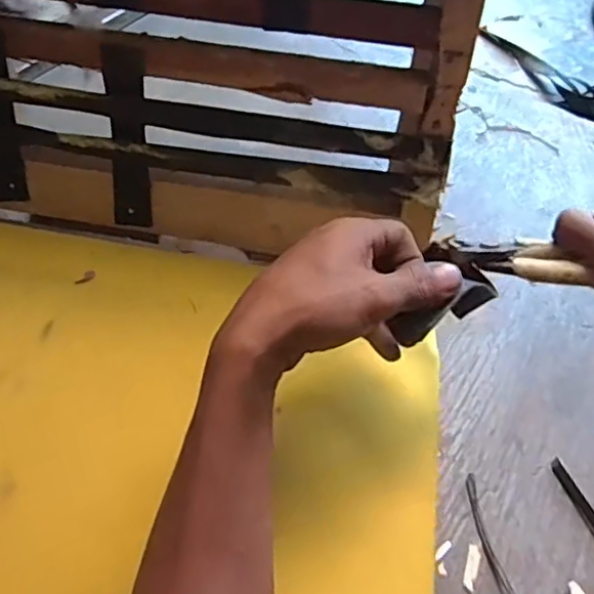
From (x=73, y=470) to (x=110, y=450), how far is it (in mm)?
25

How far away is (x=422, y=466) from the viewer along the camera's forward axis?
0.439m

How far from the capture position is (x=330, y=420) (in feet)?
1.498

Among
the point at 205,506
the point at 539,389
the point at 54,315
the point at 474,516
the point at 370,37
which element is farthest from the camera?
the point at 539,389

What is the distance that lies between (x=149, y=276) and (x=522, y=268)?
287 millimetres

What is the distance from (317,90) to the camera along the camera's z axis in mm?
446

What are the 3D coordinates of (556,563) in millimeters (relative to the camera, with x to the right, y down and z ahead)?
(246, 244, 695)

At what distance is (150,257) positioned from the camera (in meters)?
0.538

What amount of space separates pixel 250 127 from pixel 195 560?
0.290 m

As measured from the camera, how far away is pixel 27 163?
20.55 inches

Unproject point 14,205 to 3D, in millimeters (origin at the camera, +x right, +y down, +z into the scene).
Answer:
(-256, -85, 550)

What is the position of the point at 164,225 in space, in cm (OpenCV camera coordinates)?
(-11.7, -6.6, 54.5)

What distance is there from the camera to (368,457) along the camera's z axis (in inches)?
17.34

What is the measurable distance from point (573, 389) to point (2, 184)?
67.0 cm

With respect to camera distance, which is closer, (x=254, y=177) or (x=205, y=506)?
(x=205, y=506)

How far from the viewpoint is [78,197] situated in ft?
1.759

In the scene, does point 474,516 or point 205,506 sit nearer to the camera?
point 205,506

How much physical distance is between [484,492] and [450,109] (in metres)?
0.443

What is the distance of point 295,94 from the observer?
17.66 inches

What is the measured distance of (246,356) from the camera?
334 mm

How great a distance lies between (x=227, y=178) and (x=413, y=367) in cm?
20.2

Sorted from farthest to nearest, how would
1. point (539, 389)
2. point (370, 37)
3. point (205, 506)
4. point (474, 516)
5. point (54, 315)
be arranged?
1. point (539, 389)
2. point (474, 516)
3. point (54, 315)
4. point (370, 37)
5. point (205, 506)
